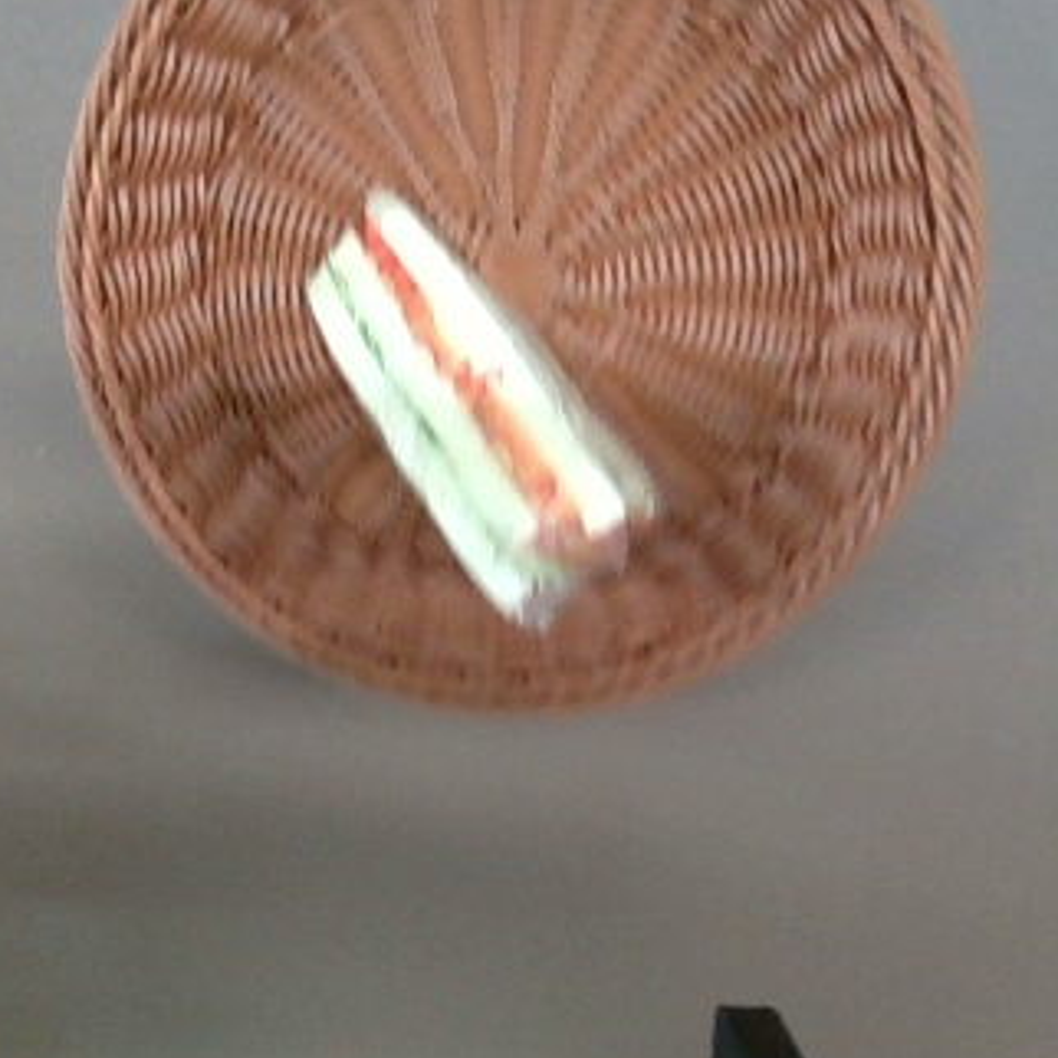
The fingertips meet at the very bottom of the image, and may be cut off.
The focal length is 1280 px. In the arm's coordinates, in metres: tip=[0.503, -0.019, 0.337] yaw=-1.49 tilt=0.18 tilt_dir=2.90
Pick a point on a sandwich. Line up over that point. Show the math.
Sandwich: at (468, 409)
Spot straight below the gripper: (438, 539)
Offset right in the image ~ 0.009 m
Offset up in the image ~ 0.035 m
Image right, in the arm's axes = (cos(yaw), sin(yaw)) = (cos(-1.49), sin(-1.49)) = (0.081, -0.997)
Image up, in the arm's axes = (-sin(yaw), cos(yaw)) = (0.997, 0.081)
Move = offset right * image right + offset up * image up = 0.009 * (0.081, -0.997) + 0.035 * (0.997, 0.081) = (0.036, -0.006) m
Target = tip + move = (0.503, -0.019) + (0.036, -0.006) = (0.539, -0.025) m
Length of the move = sqrt(0.036**2 + (-0.006)**2) = 0.036 m
Lined up already (within 0.02 m)? 0.036 >= 0.02, so no
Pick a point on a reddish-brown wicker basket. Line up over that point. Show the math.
Reddish-brown wicker basket: at (208, 435)
Spot straight below the gripper: (438, 539)
Offset right in the image ~ -0.087 m
Offset up in the image ~ 0.014 m
Image right, in the arm's axes = (cos(yaw), sin(yaw)) = (cos(-1.49), sin(-1.49)) = (0.081, -0.997)
Image up, in the arm's axes = (-sin(yaw), cos(yaw)) = (0.997, 0.081)
Move = offset right * image right + offset up * image up = -0.087 * (0.081, -0.997) + 0.014 * (0.997, 0.081) = (0.007, 0.088) m
Target = tip + move = (0.503, -0.019) + (0.007, 0.088) = (0.510, 0.069) m
Length of the move = sqrt(0.007**2 + 0.088**2) = 0.088 m
Lined up already (within 0.02 m)? 0.088 >= 0.02, so no
